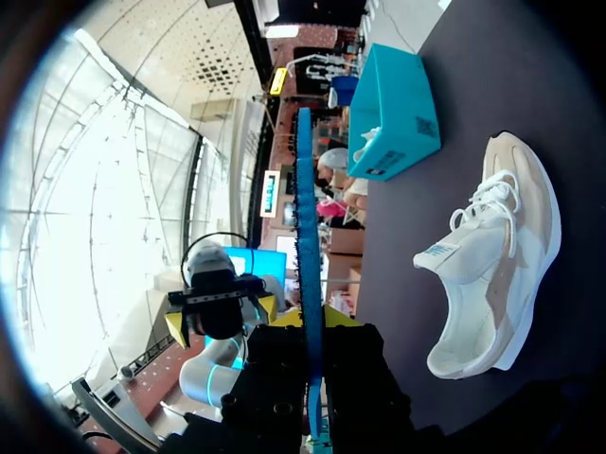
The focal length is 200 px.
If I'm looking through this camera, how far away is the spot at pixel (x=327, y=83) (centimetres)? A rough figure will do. 500 cm
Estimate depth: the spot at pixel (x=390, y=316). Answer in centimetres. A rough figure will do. 53 cm
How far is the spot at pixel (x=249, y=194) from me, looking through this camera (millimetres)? 7116 mm
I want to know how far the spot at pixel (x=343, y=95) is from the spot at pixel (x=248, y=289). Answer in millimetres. 3605 mm
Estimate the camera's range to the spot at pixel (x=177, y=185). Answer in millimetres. 5159 mm
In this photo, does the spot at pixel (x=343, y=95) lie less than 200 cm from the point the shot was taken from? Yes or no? no
